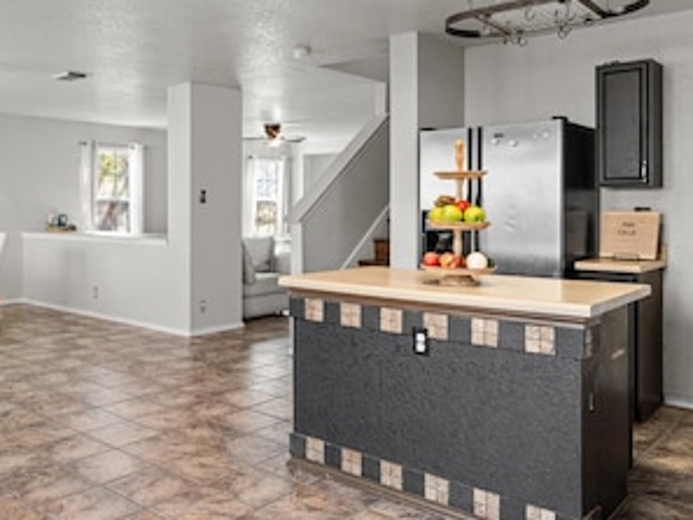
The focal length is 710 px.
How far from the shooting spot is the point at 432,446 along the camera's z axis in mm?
2945

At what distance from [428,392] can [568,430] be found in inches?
20.4

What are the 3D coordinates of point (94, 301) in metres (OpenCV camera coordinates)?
(-2.78, 0.47, 7.46)

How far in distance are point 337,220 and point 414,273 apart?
2991mm

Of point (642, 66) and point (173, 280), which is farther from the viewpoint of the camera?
point (173, 280)

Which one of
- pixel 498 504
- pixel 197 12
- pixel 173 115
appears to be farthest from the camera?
pixel 173 115

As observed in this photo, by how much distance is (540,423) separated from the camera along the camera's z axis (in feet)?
8.90

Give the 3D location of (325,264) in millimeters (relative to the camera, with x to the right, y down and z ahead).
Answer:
(-228, 32, 6505)

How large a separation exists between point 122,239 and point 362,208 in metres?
2.62

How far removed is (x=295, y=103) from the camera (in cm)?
786

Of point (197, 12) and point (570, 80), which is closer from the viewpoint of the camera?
point (197, 12)

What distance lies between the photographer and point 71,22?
4204mm

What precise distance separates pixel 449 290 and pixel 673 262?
8.01 ft

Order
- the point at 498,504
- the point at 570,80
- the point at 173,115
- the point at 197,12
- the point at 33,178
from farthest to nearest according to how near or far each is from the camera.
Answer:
the point at 33,178 → the point at 173,115 → the point at 570,80 → the point at 197,12 → the point at 498,504

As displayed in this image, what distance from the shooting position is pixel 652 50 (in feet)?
15.5

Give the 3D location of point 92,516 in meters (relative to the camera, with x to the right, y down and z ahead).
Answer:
(-1.00, 1.00, 2.71)

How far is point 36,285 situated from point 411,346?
6678mm

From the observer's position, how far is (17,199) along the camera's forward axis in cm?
837

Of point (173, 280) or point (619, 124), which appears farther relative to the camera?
point (173, 280)

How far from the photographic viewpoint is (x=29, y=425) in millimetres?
3743

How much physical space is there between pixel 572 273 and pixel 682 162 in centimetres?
101

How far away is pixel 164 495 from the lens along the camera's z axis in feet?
9.66

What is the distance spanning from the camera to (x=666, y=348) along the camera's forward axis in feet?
15.9
